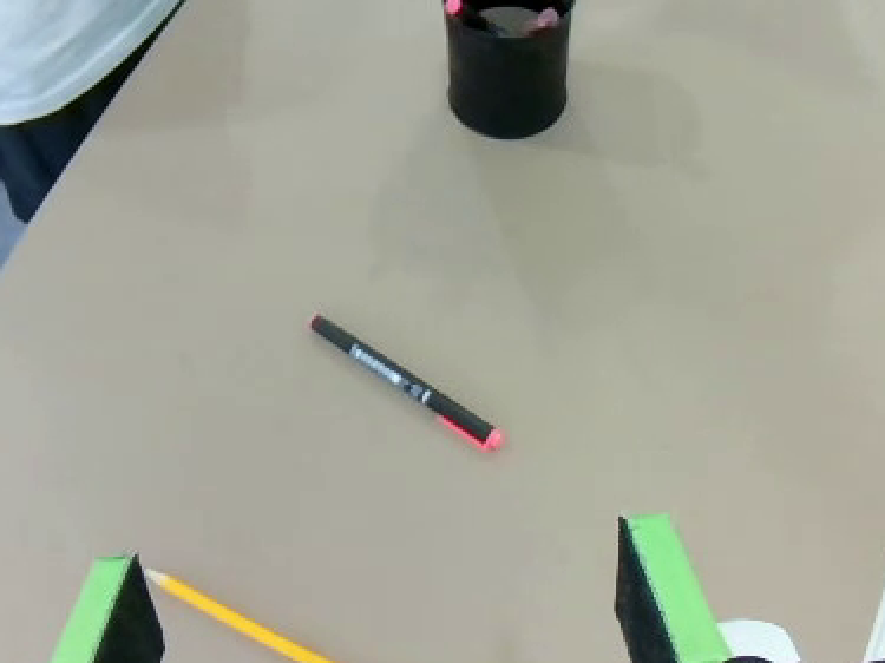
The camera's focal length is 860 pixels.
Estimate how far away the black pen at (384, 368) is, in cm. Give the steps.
Real size ≈ 13.4 cm
Opposite edges: (312, 320), (498, 444)
Size in pixels = √((498 − 312)² + (444 − 320)²) = 224 px
Distance = focal length × real size / size in pixels = 860 × 13.4 / 224 = 51.4 cm
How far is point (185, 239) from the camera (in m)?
0.560
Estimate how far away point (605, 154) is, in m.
0.547
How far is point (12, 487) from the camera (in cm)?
50.0
